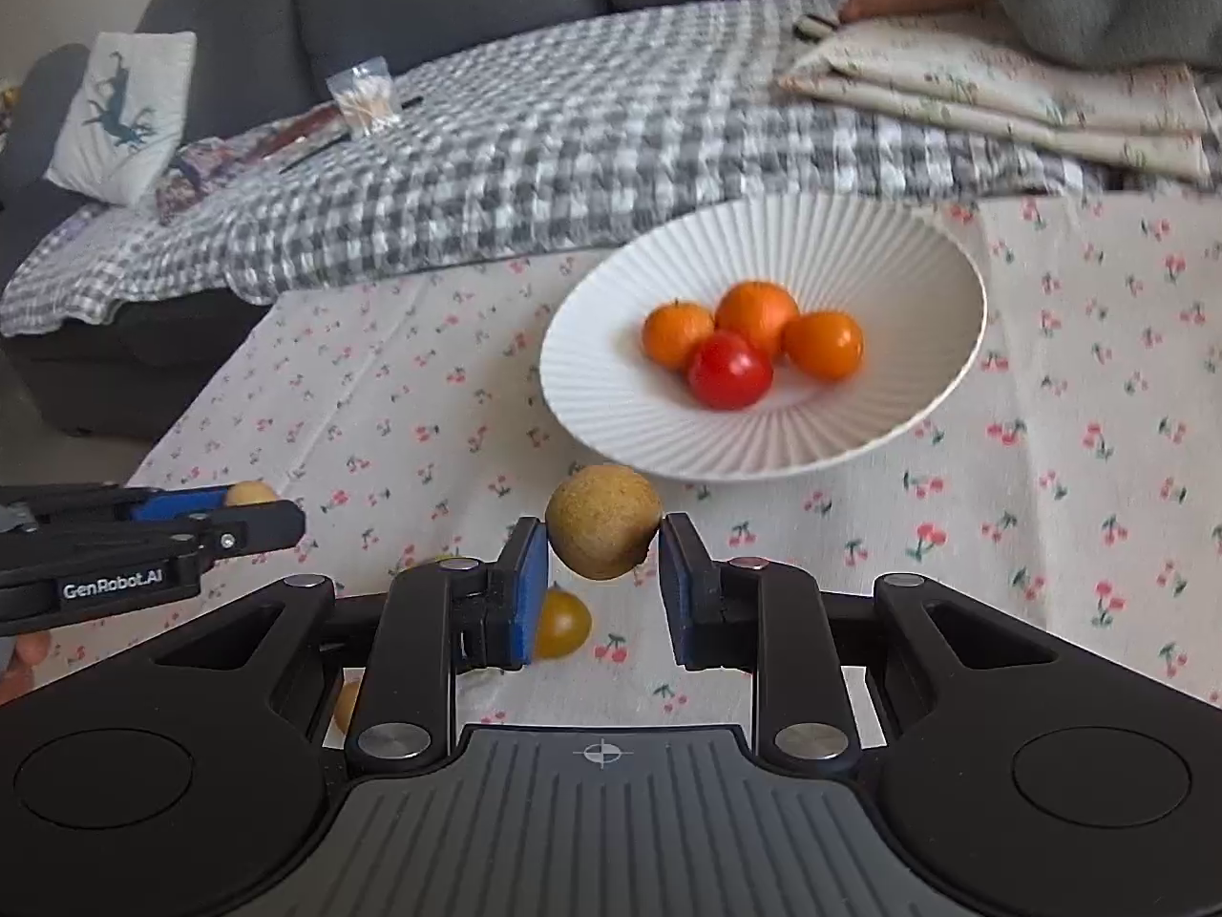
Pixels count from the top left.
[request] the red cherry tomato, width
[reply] 3.6 cm
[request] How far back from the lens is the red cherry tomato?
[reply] 31.5 cm
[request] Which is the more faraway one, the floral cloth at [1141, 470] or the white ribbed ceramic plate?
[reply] the white ribbed ceramic plate
